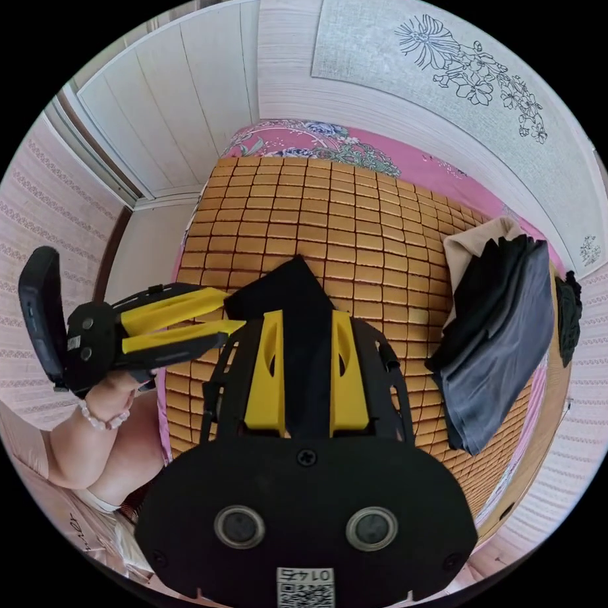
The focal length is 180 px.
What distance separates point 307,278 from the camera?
0.246m

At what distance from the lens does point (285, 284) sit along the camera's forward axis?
0.245 metres

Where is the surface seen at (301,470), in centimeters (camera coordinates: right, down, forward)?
(-0.1, 4.6, 3.8)

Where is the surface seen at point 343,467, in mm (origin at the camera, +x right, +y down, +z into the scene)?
(11, 46, 39)

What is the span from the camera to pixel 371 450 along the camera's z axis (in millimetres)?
42

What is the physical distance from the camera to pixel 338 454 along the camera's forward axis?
0.138ft

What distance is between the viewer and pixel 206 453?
0.134 ft

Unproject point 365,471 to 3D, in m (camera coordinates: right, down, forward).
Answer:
(0.017, 0.047, 0.037)

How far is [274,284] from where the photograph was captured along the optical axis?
0.801ft

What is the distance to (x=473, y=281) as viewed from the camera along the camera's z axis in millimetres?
215

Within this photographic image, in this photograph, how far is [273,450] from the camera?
0.143 feet

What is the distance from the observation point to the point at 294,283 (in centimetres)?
24.6
